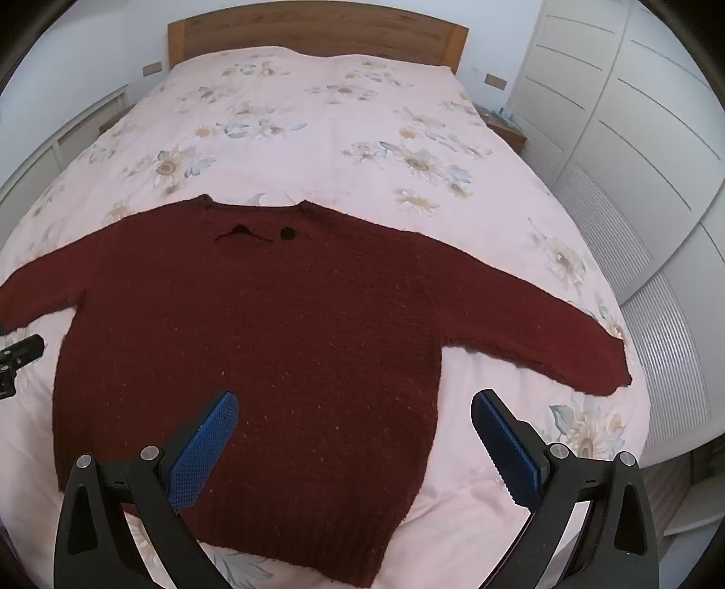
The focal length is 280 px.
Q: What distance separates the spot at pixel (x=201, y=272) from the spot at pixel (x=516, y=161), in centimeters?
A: 95cm
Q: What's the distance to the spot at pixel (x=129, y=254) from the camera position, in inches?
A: 12in
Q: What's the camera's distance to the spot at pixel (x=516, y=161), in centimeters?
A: 72cm
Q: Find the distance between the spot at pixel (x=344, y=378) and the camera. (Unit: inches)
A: 10in
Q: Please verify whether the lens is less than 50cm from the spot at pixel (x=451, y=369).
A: yes
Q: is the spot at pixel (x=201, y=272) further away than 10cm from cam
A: yes
